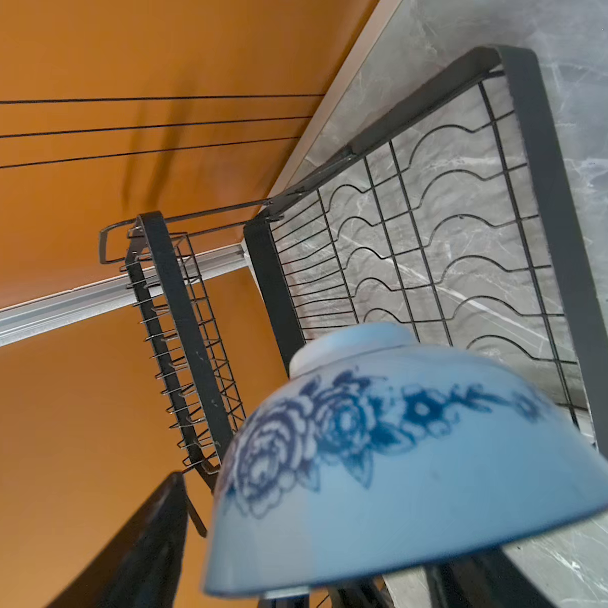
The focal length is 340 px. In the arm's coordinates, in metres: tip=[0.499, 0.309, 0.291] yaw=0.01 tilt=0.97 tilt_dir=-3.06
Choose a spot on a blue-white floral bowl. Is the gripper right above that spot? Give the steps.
Blue-white floral bowl: at (408, 459)
Spot straight below the gripper: (296, 489)
Offset right in the image ≈ 0.025 m
Offset up in the image ≈ 0.036 m
Image right, in the arm's axes = (cos(yaw), sin(yaw)) = (cos(0.01), sin(0.01)) = (1.000, 0.010)
Image up, in the arm's axes = (-sin(yaw), cos(yaw)) = (-0.010, 1.000)
Move = offset right × image right + offset up × image up = 0.025 × (1.000, 0.010) + 0.036 × (-0.010, 1.000) = (0.025, 0.036) m
Goal = tip + move = (0.499, 0.309) + (0.025, 0.036) = (0.524, 0.345) m
Distance to move = √(0.025² + 0.036²) = 0.044 m
Lined up (within 0.02 m)? 0.044 ≥ 0.02, so no
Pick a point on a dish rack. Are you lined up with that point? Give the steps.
Dish rack: at (428, 232)
Spot straight below the gripper: (296, 489)
Offset right in the image ≈ -0.135 m (measured in the arm's xy plane; from this camera angle, the point appears right of the landing spot)
Offset up in the image ≈ -0.024 m (measured in the arm's xy plane; from this camera angle, the point appears above the landing spot)
Image right, in the arm's axes = (cos(yaw), sin(yaw)) = (cos(0.01), sin(0.01)) = (1.000, 0.010)
Image up, in the arm's axes = (-sin(yaw), cos(yaw)) = (-0.010, 1.000)
Move = offset right × image right + offset up × image up = -0.135 × (1.000, 0.010) + (-0.024) × (-0.010, 1.000) = (-0.135, -0.025) m
Goal = tip + move = (0.499, 0.309) + (-0.135, -0.025) = (0.364, 0.284) m
Distance to move = √((-0.135)² + (-0.025)²) = 0.137 m
Lined up (within 0.02 m)? 0.137 ≥ 0.02, so no
